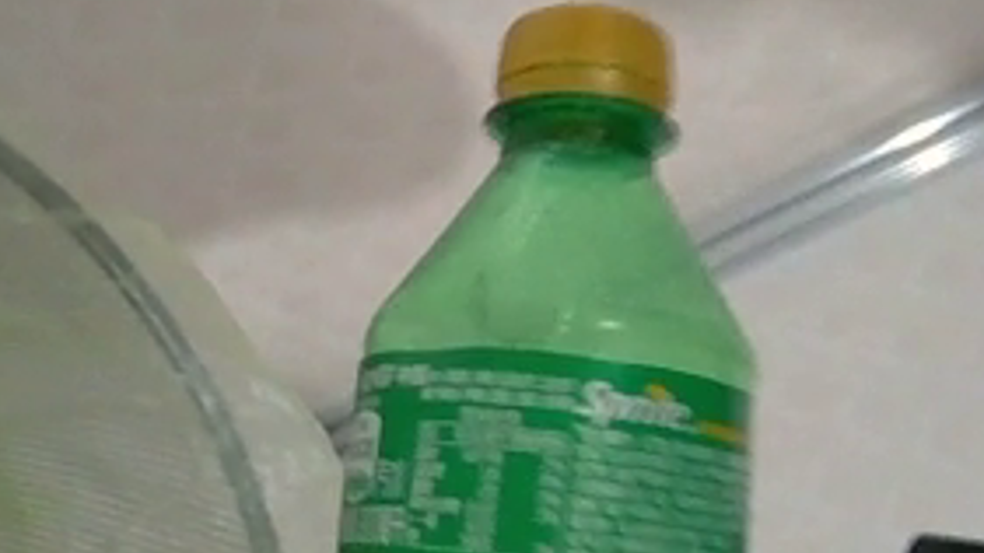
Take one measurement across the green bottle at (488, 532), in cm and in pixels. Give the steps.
Actual size ≈ 5.9 cm
Edge pixels: (343, 527), (742, 541)
Apparent size = √((742 - 343)² + (541 - 527)²) = 399 px
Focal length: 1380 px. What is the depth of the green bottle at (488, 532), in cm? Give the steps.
Depth = focal length × actual size / apparent size = 1380 × 5.9 / 399 = 20.4 cm
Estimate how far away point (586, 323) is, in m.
0.20
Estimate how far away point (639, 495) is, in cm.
19.1
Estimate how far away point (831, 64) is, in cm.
80.1
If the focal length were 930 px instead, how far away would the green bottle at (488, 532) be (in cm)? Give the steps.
Depth = focal length × actual size / apparent size = 930 × 5.9 / 399 = 13.8 cm
